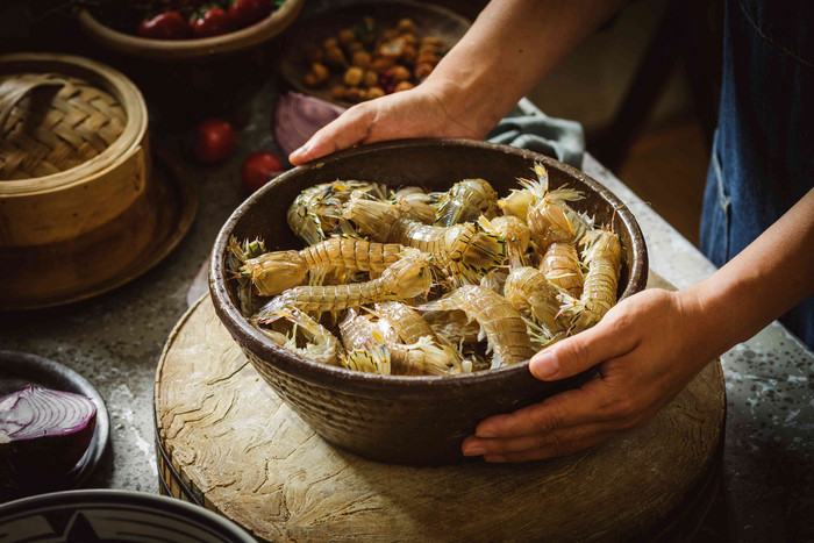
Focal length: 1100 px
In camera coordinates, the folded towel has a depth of 96.4 centimeters.
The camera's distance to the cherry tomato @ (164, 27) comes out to 100.0 centimeters.
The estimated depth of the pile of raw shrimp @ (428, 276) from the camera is 70.4 centimeters.
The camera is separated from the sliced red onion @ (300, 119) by 101.3 centimeters.
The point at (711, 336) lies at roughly 65.8 centimeters from the camera.
